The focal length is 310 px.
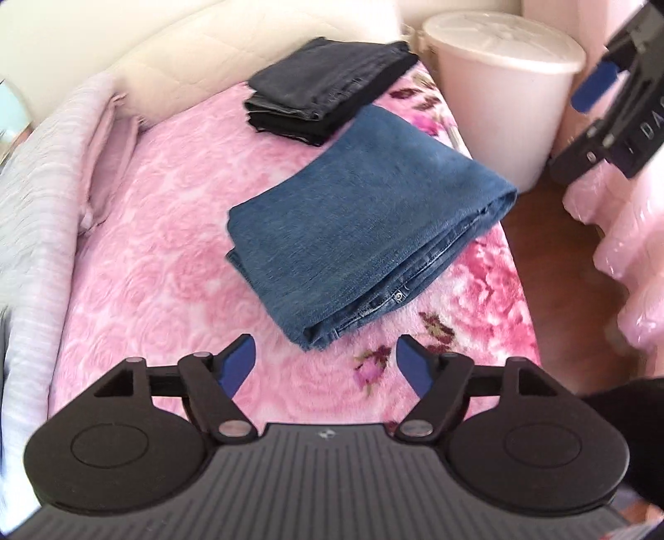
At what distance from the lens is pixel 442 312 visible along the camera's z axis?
31.8 centimetres

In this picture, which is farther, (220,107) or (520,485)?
(220,107)

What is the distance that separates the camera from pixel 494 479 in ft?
0.14

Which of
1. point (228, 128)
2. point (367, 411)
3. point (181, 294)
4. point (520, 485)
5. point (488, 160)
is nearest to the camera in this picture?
point (520, 485)

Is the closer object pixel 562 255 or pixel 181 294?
pixel 181 294

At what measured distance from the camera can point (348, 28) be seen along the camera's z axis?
610 mm

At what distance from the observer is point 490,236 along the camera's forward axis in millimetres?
343

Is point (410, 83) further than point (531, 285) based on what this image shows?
No

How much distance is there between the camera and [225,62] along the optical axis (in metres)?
0.65

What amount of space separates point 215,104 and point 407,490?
0.86 m

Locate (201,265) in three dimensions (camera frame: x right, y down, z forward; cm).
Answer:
(-18.8, -0.7, 43.0)

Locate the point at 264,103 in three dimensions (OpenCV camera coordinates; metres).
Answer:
(-0.113, -0.292, 0.481)

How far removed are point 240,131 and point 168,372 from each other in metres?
0.60

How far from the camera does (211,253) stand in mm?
436

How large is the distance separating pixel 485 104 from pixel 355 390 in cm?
75.6

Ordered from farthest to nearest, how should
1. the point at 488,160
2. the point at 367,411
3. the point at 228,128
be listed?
the point at 488,160
the point at 228,128
the point at 367,411

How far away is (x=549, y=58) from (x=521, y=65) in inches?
4.03

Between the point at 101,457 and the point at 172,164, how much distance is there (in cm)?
68.6

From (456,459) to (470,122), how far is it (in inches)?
35.13

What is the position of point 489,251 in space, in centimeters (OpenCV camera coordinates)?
(19.2, -2.3, 33.5)

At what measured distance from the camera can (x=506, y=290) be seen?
1.013 ft

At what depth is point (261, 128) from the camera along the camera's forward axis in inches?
20.78

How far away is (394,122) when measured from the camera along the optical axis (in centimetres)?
40.9
